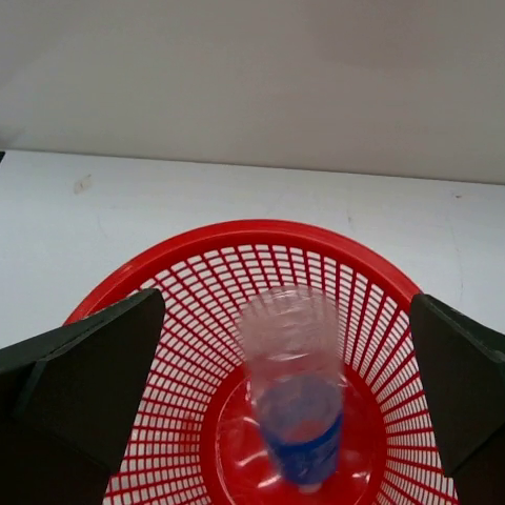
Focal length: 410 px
The distance from the fingertips to the bottle @ [288, 321] is 0.161m.
